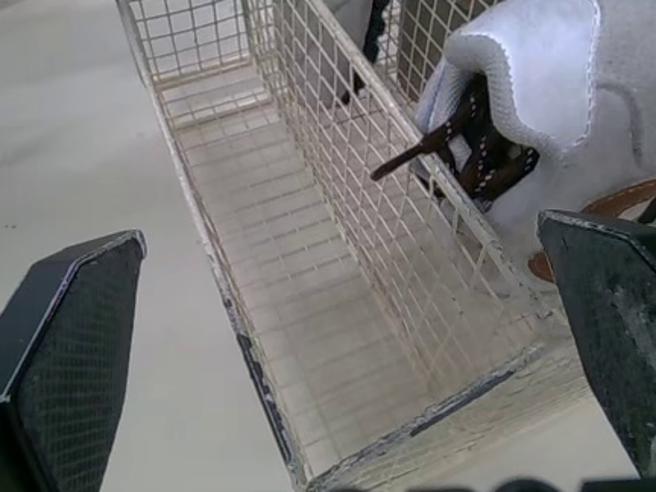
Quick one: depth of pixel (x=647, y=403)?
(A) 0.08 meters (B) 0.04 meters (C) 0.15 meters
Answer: A
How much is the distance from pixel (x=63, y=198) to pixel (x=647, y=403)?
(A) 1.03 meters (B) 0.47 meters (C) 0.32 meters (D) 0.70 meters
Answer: C
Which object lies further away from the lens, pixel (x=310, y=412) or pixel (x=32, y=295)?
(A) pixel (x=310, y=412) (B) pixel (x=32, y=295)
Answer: A
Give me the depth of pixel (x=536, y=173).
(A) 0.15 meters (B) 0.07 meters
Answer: A
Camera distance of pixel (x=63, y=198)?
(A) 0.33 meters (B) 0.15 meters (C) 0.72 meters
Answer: A
